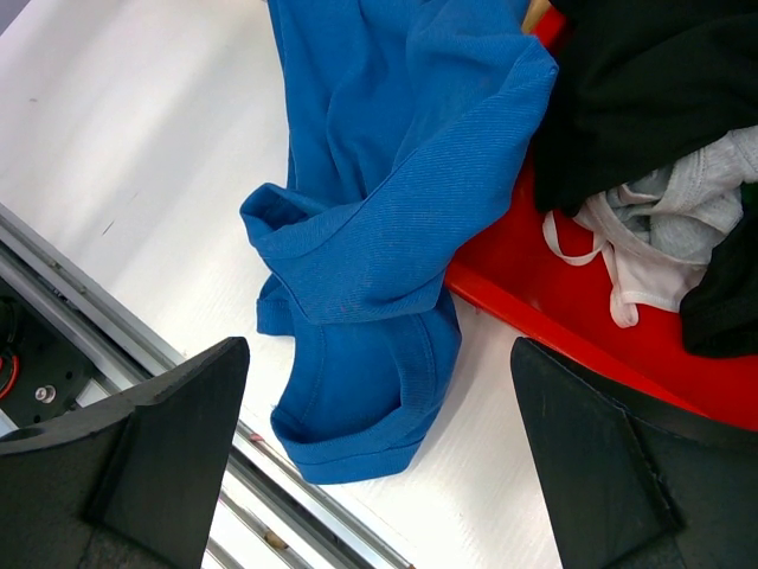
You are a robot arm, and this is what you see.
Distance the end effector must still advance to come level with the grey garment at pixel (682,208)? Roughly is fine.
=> 0.10 meters.
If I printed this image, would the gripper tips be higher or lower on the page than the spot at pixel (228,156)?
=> Lower.
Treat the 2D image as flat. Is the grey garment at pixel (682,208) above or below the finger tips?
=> Above.
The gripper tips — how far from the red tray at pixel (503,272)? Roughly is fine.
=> 0.18 meters.
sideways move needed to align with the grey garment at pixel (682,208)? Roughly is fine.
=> Right: 0.16 meters.
